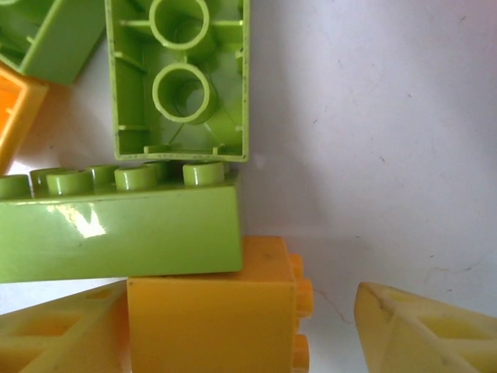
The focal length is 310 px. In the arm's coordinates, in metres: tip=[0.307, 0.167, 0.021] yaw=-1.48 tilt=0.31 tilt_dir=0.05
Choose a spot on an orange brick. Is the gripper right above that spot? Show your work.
Orange brick: at (210, 311)
Spot straight below the gripper: (251, 295)
Offset right in the image: about -0.009 m
Offset up in the image: about 0.010 m (as if seen from straight overhead; perspective puts the point's pixel below the landing spot)
Image right, in the arm's axes = (cos(yaw), sin(yaw)) = (cos(-1.48), sin(-1.48)) = (0.091, -0.996)
Image up, in the arm's axes = (-sin(yaw), cos(yaw)) = (0.996, 0.091)
Move = offset right * image right + offset up * image up = -0.009 * (0.091, -0.996) + 0.010 * (0.996, 0.091) = (0.009, 0.010) m
Goal = tip + move = (0.307, 0.167) + (0.009, 0.010) = (0.316, 0.177) m
Distance to move = sqrt(0.009^2 + 0.010^2) = 0.013 m
Lined up (within 0.02 m)? 0.013 < 0.02, so yes
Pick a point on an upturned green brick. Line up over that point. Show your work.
Upturned green brick: at (178, 78)
Spot straight below the gripper: (251, 295)
Offset right in the image: about -0.018 m
Offset up in the image: about 0.063 m
Image right, in the arm's axes = (cos(yaw), sin(yaw)) = (cos(-1.48), sin(-1.48)) = (0.091, -0.996)
Image up, in the arm's axes = (-sin(yaw), cos(yaw)) = (0.996, 0.091)
Move = offset right * image right + offset up * image up = -0.018 * (0.091, -0.996) + 0.063 * (0.996, 0.091) = (0.061, 0.024) m
Goal = tip + move = (0.307, 0.167) + (0.061, 0.024) = (0.368, 0.191) m
Distance to move = sqrt(0.061^2 + 0.024^2) = 0.066 m
Lined up already (within 0.02 m)? 0.066 >= 0.02, so no
